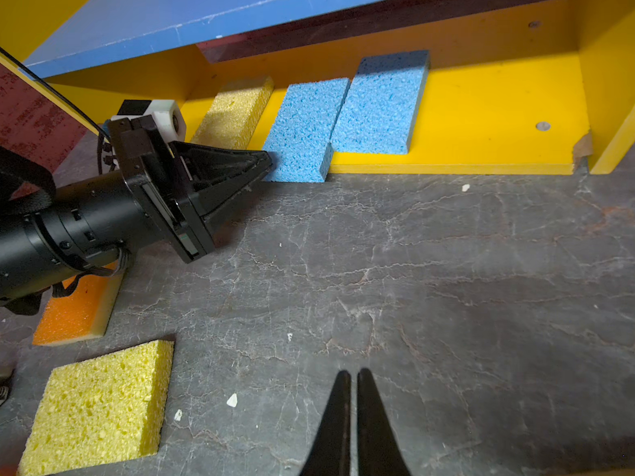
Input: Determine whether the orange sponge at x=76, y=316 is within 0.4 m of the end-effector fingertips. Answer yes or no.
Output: Yes
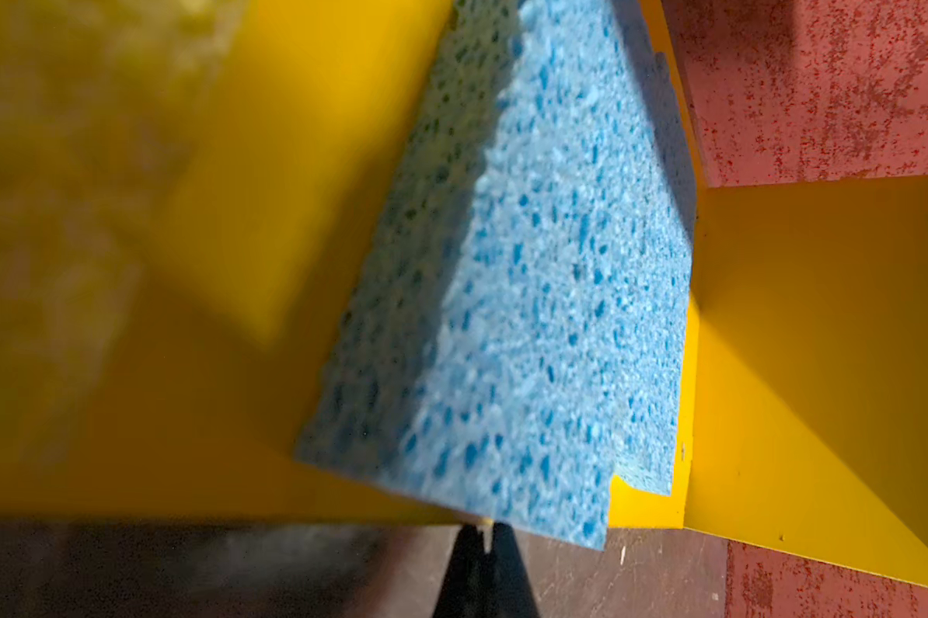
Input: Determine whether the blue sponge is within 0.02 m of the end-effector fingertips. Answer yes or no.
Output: No
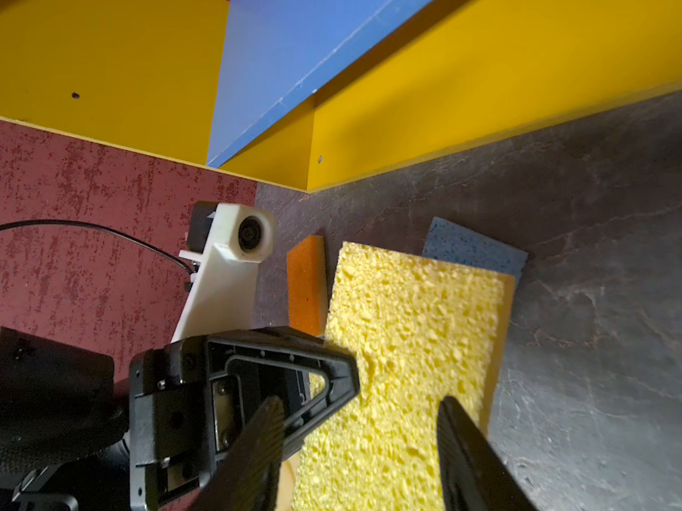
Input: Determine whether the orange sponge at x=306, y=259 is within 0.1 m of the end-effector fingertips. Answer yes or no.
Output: No
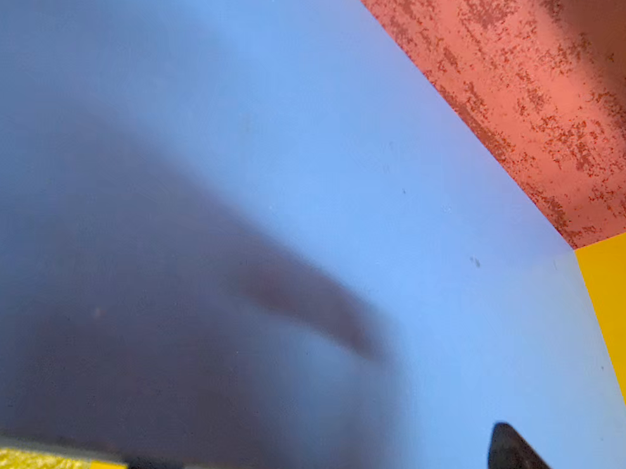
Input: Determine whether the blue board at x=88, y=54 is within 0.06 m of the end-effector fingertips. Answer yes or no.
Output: No
